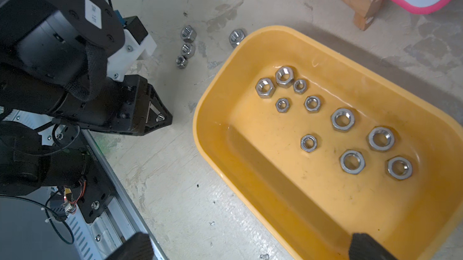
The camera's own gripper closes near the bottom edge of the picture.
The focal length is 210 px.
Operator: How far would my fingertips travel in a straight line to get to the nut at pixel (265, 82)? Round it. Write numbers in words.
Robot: nine inches
